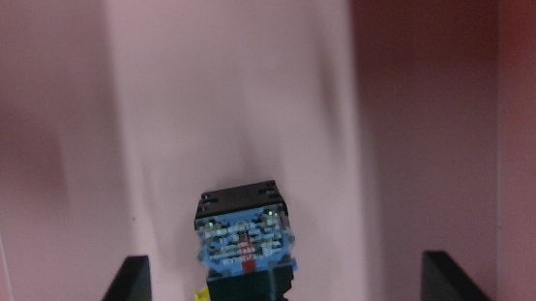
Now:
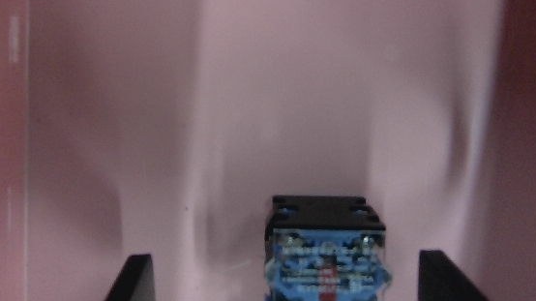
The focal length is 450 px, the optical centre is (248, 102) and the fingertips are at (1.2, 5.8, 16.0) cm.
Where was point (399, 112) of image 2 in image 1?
[286, 108]
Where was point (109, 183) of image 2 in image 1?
[65, 205]
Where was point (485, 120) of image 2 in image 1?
[352, 100]
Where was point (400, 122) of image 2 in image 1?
[288, 116]
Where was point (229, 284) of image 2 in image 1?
[183, 273]
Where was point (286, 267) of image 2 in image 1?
[212, 247]
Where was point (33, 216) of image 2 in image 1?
[5, 238]
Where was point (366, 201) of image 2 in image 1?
[275, 183]
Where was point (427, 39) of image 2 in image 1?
[296, 45]
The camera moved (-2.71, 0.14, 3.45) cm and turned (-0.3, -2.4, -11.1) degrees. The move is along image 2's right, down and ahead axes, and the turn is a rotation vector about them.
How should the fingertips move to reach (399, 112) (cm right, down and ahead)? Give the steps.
In image 1: (286, 108)
Lens distortion: small
With the camera's turn undone = (286, 108) rotated by (0.3, 2.4, 11.1) degrees = (303, 115)
Disparity in x = 303 − 399 = -96 px
Pixels from centre = 303 − 248 = 55 px
Depth = (focal length × move right − pixels from centre × move ahead) / disparity = (450 × (-2.71) − 55 × 3.45) / (-96) = (-1219.5 − 189.75) / (-96) = -1409.25 / (-96) = 14.7 cm
Right of the camera = (x − centre x) × depth / focal length = (399 − 248) × 14.7 / 450 = 4.9 cm
Down from the camera = (y − centre y) × depth / focal length = (112 − 102) × 14.7 / 450 = 0.3 cm
Offset = (right, down, depth) − fingertips = (4.9, 0.3, 14.7) − (1.2, 5.8, 16.0) = (3.7, -5.5, -1.3) cm
Would closing now pinch that exact spot? no
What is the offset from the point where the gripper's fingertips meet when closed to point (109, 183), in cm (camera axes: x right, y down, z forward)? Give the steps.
In image 1: (65, 205)
Lens distortion: small
With the camera's turn undone = (65, 205) rotated by (0.3, 2.4, 11.1) degrees = (71, 166)
Disparity in x = 71 − 109 = -38 px
Pixels from centre = 71 − 248 = -177 px
Depth = (focal length × move right − pixels from centre × move ahead) / disparity = (450 × (-2.71) − (-177) × 3.45) / (-38) = (-1219.5 − (-610.65)) / (-38) = -608.85 / (-38) = 16.0 cm
Right of the camera = (x − centre x) × depth / focal length = (109 − 248) × 16.0 / 450 = -4.9 cm
Down from the camera = (y − centre y) × depth / focal length = (183 − 102) × 16.0 / 450 = 2.9 cm
Offset = (right, down, depth) − fingertips = (-4.9, 2.9, 16.0) − (1.2, 5.8, 16.0) = (-6.1, -2.9, 0.0) cm
Would closing now pinch that exact spot? no
